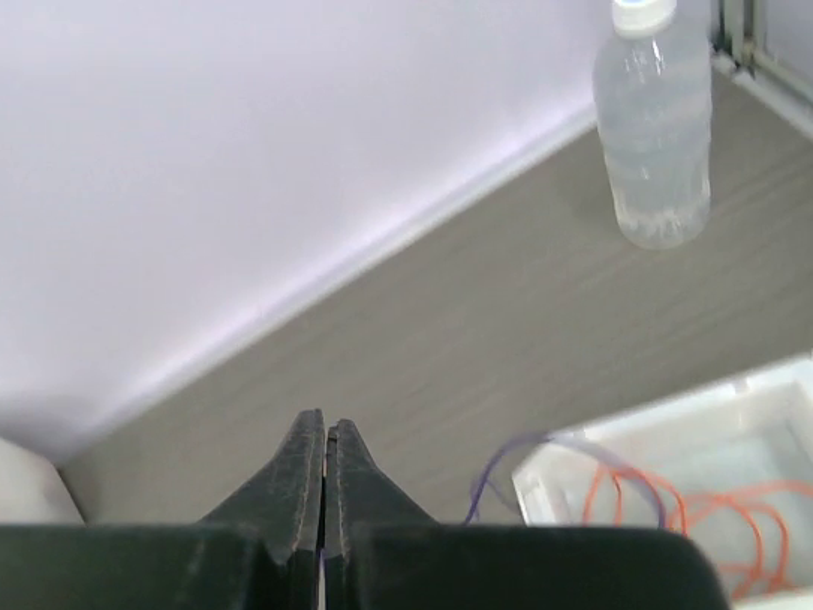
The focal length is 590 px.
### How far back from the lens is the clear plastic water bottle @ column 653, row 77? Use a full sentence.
The scene depth at the clear plastic water bottle @ column 653, row 77 is 337 millimetres.

